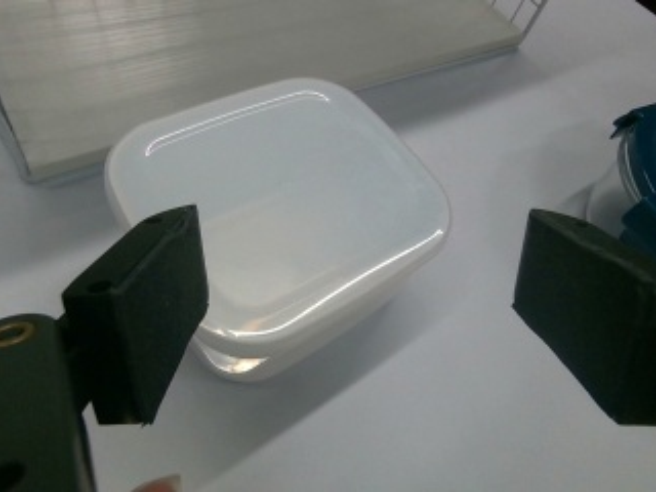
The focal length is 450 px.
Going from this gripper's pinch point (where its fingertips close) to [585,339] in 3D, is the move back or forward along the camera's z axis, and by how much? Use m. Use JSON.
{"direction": "back", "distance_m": 0.023}

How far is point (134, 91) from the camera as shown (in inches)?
10.45

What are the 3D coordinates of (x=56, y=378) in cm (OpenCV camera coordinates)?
(-3.7, 1.8, 6.1)

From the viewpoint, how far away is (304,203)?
0.595 ft

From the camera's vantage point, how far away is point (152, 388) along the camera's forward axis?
0.080 m

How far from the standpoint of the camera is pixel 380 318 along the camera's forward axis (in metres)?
0.230

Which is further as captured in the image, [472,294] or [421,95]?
[421,95]

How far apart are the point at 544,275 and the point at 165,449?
0.160 m

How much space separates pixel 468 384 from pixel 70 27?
32.1cm

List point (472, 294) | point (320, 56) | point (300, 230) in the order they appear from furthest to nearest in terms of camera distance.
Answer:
point (320, 56) → point (472, 294) → point (300, 230)

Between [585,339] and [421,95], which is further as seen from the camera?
[421,95]

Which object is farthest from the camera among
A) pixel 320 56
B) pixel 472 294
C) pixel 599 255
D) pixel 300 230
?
pixel 320 56

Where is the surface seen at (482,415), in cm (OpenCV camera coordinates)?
(7.5, 8.2, 21.3)

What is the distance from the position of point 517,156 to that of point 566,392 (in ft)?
0.557

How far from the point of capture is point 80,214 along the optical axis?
0.230 meters

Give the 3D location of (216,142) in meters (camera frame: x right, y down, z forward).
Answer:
(-0.048, -0.044, 0.191)

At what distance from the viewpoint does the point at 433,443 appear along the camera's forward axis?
0.201 meters

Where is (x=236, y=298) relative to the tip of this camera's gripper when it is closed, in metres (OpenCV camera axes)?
(-0.037, 0.023, 0.046)

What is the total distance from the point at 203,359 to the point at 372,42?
262 millimetres

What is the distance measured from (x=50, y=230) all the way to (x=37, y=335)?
181 millimetres

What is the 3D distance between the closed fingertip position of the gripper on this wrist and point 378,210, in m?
0.081

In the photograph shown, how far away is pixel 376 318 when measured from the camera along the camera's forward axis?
229 millimetres

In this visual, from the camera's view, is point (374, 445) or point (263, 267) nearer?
point (263, 267)

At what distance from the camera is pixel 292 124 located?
0.204 meters

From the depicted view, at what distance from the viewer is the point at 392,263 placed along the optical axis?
0.174m

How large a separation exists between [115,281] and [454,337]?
19.3 centimetres

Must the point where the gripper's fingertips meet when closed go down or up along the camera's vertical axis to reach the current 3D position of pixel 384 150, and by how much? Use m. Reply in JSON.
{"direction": "up", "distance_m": 0.039}
